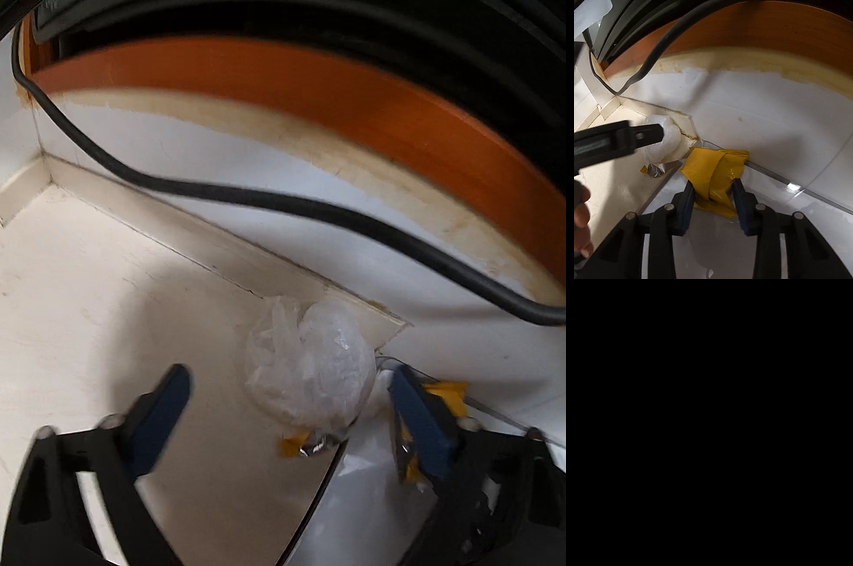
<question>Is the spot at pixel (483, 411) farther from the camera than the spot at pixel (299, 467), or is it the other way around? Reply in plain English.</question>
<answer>Of the pair the spot at pixel (483, 411) and the spot at pixel (299, 467), the one farther out is the spot at pixel (483, 411).</answer>
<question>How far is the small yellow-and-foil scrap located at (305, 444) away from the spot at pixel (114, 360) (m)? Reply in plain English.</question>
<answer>The distance from the small yellow-and-foil scrap located at (305, 444) to the spot at pixel (114, 360) is 0.120 m.</answer>
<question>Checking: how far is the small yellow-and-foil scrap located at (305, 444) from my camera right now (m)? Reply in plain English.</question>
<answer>Relative to the camera, the small yellow-and-foil scrap located at (305, 444) sits at a depth of 0.119 m.</answer>
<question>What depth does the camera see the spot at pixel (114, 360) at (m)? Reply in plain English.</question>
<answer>Along the camera's viewing axis, the spot at pixel (114, 360) is 0.132 m out.</answer>
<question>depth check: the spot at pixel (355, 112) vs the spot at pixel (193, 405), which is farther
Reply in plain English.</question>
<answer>In terms of distance to the camera, between the spot at pixel (355, 112) and the spot at pixel (193, 405) the larger belongs to the spot at pixel (193, 405).</answer>
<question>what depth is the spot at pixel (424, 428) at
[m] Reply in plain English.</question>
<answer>The distance from the camera to the spot at pixel (424, 428) comes out to 0.069 m.</answer>
